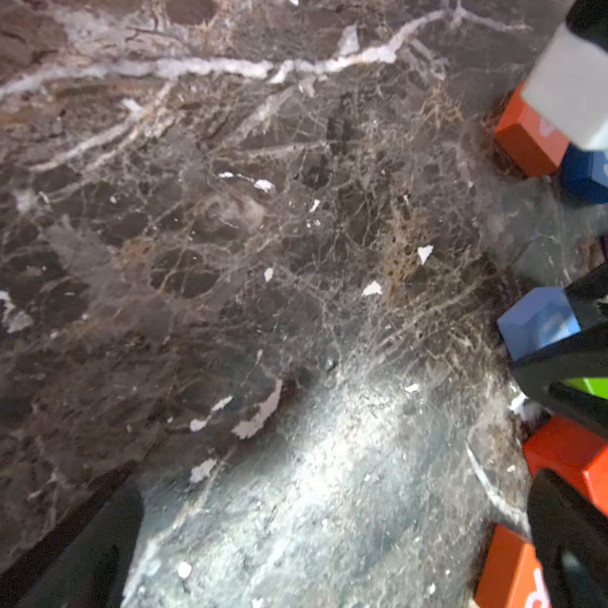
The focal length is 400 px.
[request] For alignment with the blue cube at (540, 319), what lateral step should the arm take?
A. 8.4cm to the right
B. 8.4cm to the left
[reply] A.
[request] Please find the distance between the block at (528, 136) and the gripper's fingertips.
A. 50.7cm
B. 15.2cm
C. 27.8cm
[reply] B.
[request] How much farther forward along the gripper's pointing direction is the blue cube at (540, 319) than the fingertips?
A. 13.8cm
B. 7.2cm
[reply] B.
